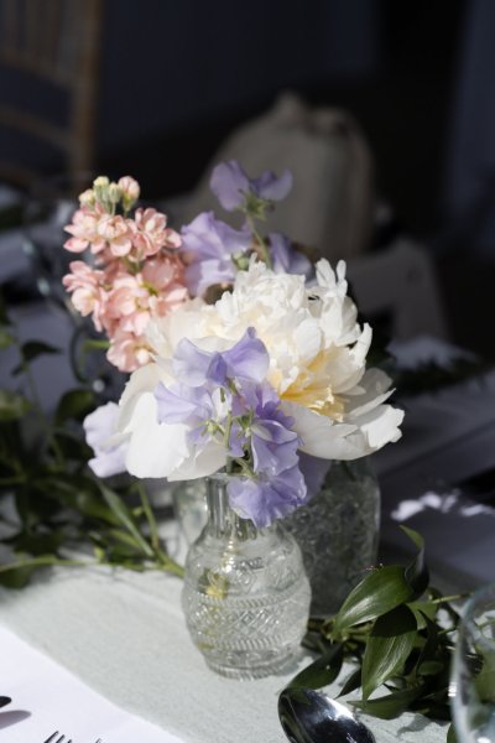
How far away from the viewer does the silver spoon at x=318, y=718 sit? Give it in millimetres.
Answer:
1027
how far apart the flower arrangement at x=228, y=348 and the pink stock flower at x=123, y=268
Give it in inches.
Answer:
5
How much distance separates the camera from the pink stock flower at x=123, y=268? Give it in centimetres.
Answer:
109
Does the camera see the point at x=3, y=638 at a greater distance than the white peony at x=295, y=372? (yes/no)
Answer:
yes
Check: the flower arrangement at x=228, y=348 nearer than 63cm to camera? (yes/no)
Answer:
no
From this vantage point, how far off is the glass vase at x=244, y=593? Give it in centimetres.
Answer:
107
